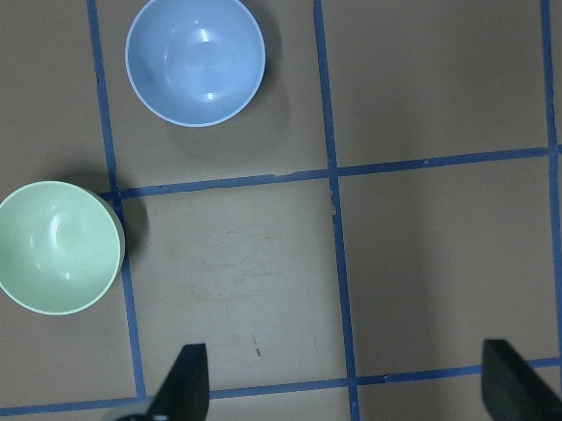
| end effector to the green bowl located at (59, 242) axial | 33.0 centimeters |
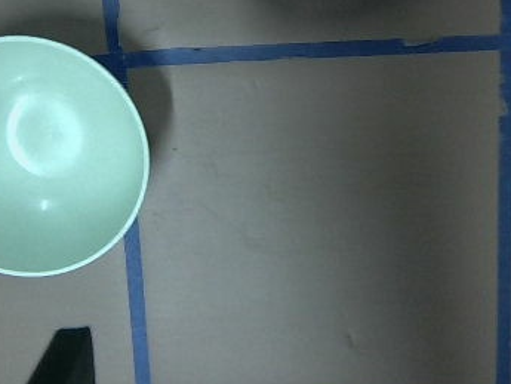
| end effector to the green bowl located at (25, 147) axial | 26.3 centimeters |
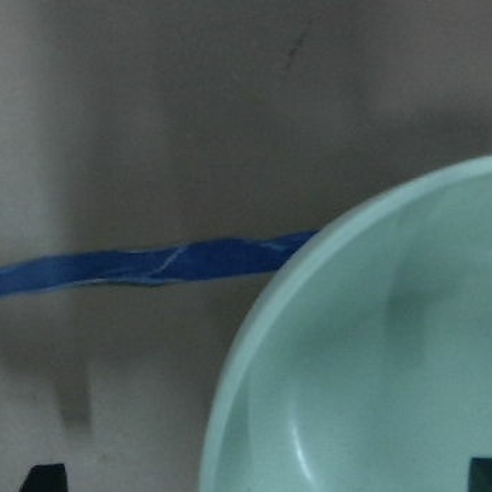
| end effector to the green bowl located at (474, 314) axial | 2.4 centimeters |
